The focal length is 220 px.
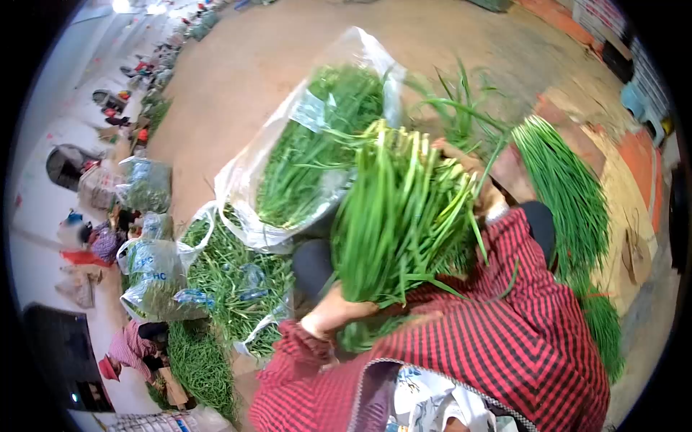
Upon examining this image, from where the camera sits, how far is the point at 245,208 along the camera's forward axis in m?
0.624

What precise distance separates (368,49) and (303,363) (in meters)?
0.643

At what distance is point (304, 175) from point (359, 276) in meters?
0.350

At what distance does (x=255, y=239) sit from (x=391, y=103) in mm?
516

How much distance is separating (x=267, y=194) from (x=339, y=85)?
37.5cm

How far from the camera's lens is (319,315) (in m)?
0.333

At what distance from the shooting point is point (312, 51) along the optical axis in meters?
1.474

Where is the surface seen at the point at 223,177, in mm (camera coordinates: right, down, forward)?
(-353, -118, 541)

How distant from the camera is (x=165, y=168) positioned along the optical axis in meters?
1.773

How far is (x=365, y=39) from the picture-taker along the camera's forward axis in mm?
385

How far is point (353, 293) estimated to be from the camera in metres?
0.330

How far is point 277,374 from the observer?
0.287 m

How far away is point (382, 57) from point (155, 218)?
2.041 meters

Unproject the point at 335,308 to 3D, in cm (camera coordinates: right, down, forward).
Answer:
(-2.1, 14.2, 33.0)

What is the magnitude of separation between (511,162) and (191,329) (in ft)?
6.610

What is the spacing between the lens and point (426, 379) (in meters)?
0.179

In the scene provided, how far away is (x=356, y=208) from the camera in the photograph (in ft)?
0.987

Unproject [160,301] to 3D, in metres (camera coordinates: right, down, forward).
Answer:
(-1.043, 0.456, 0.821)
